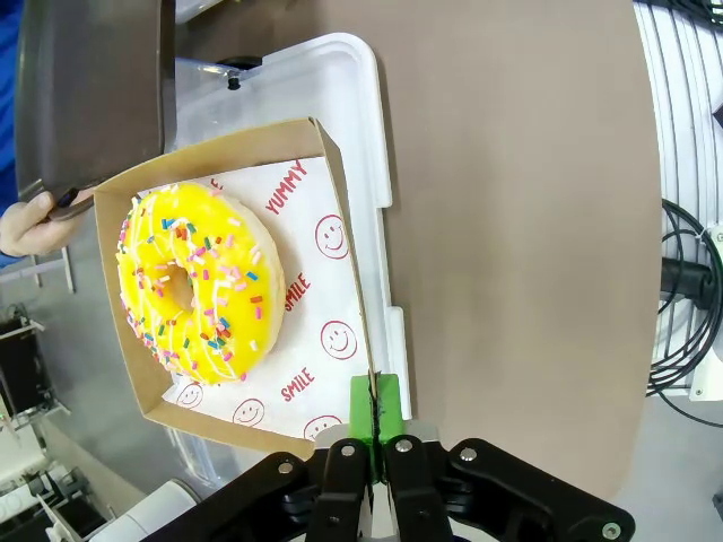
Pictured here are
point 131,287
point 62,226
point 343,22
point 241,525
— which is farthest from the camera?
point 343,22

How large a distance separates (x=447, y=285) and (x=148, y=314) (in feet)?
0.950

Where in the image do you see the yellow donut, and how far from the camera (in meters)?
(231, 312), 0.152 meters

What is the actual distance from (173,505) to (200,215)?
3.032 meters

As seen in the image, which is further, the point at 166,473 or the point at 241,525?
the point at 166,473

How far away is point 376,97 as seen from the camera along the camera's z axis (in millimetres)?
353

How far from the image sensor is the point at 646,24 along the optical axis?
0.338 m

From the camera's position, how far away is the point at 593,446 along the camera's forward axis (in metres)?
0.361

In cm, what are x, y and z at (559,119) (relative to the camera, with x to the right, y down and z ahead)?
(17.4, -13.8, 31.0)

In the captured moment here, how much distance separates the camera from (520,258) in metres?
0.357

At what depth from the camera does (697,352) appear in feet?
1.235

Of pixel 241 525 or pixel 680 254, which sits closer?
pixel 241 525

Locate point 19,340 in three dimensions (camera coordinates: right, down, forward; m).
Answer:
(-3.817, 0.711, 3.396)

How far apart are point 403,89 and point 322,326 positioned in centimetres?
28.5

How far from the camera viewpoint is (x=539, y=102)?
1.029 feet

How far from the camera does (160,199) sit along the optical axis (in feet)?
0.517

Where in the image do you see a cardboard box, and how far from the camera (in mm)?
(226,150), 153 mm

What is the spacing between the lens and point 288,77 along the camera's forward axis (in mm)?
406

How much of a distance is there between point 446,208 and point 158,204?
0.909ft
